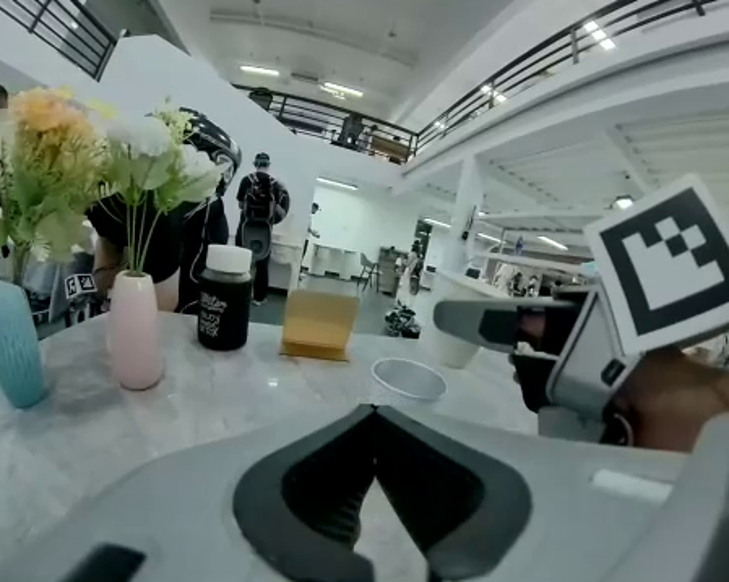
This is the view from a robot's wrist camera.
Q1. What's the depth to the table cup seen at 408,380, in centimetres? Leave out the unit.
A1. 25.7

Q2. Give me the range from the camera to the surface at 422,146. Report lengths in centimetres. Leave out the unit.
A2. 453.9

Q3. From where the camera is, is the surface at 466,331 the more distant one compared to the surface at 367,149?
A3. no

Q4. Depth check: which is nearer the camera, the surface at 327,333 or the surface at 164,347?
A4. surface at 164,347

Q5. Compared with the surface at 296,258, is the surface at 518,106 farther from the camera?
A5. no

